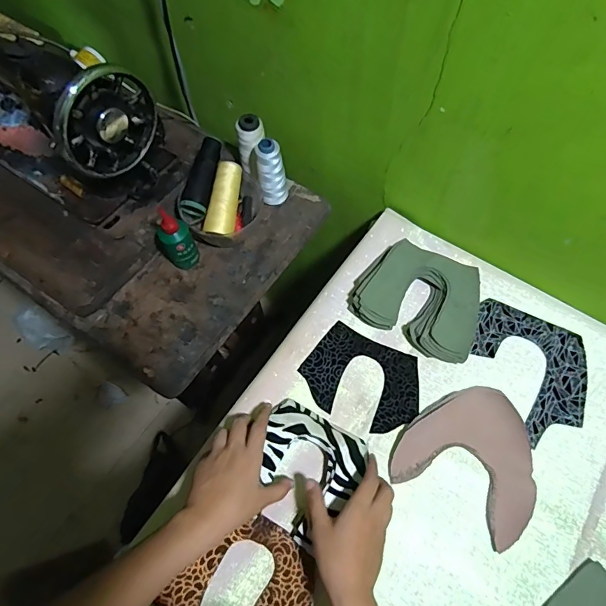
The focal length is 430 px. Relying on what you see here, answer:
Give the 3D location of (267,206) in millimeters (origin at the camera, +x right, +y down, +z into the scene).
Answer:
(-55, -154, 692)

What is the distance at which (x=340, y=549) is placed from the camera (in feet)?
1.373

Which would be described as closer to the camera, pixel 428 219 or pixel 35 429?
pixel 428 219

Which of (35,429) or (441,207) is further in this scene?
(35,429)

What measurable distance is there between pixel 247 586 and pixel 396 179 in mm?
549

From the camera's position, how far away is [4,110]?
751 mm

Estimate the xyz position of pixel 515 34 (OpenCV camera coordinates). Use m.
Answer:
(0.198, -0.250, 0.384)

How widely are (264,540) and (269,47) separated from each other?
2.057 feet

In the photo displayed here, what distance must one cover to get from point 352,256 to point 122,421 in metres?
0.948

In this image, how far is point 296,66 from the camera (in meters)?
0.593

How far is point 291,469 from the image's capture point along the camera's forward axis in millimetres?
532

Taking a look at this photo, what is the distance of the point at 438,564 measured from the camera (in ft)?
1.577

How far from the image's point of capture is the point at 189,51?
692 millimetres

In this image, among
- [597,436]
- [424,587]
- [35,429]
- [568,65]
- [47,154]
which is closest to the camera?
[568,65]

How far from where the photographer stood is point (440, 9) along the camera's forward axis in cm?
41.0

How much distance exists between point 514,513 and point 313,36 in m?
0.627

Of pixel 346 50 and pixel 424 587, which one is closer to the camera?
pixel 424 587

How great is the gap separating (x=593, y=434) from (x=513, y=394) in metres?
0.105

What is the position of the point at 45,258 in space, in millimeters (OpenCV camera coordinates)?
(-363, -63, 640)

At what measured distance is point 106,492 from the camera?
1216 mm

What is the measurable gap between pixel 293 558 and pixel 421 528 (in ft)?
0.492

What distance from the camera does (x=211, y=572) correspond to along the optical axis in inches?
19.12

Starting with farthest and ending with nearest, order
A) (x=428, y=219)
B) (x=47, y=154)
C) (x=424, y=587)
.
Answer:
(x=47, y=154) > (x=428, y=219) > (x=424, y=587)
